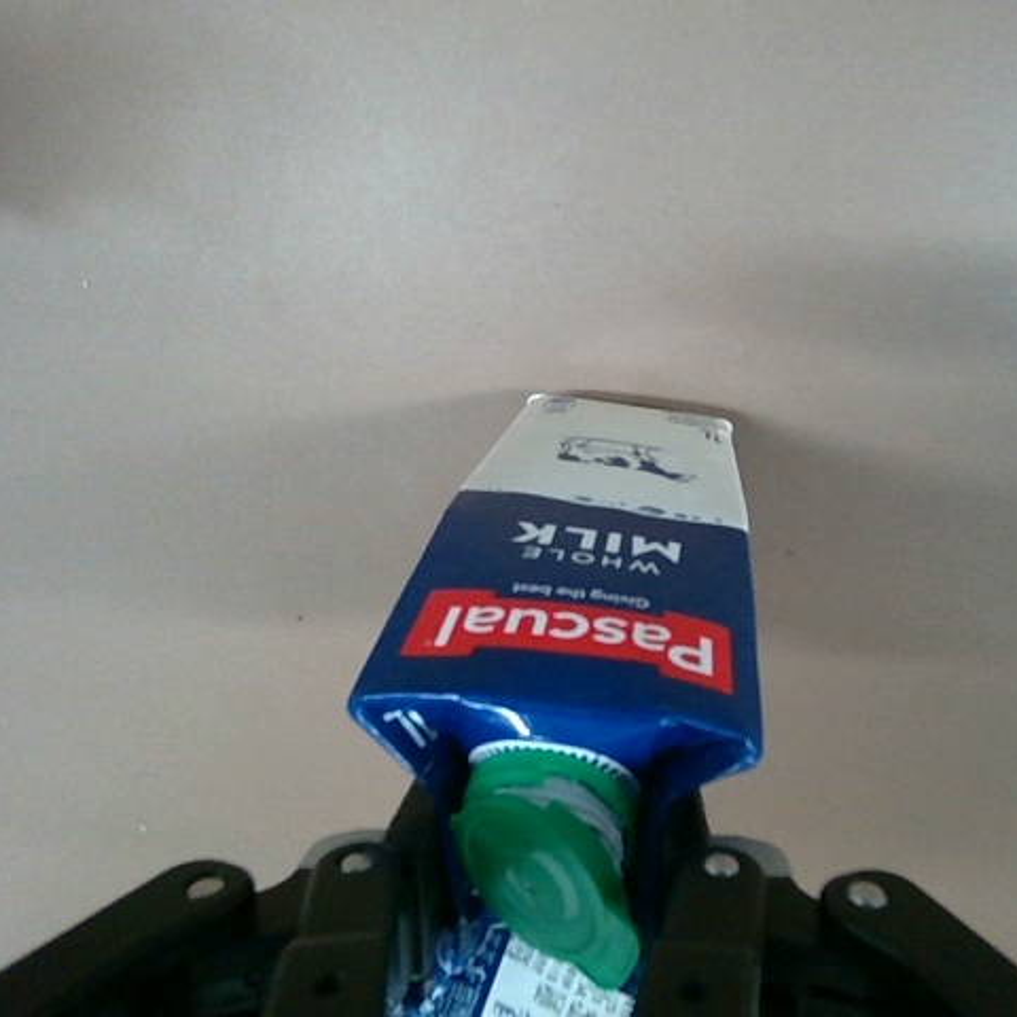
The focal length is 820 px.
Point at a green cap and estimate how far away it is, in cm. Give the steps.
Position in the image: (545, 869)
Endpoints: (539, 748), (548, 953)
Apparent size = √((548 − 539)² + (953 − 748)²) = 205 px
Real size ≈ 3.3 cm
Depth = focal length × real size / apparent size = 820 × 3.3 / 205 = 13.2 cm
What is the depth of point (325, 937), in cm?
9.5
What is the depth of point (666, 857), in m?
0.13
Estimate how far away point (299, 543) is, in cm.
36.2
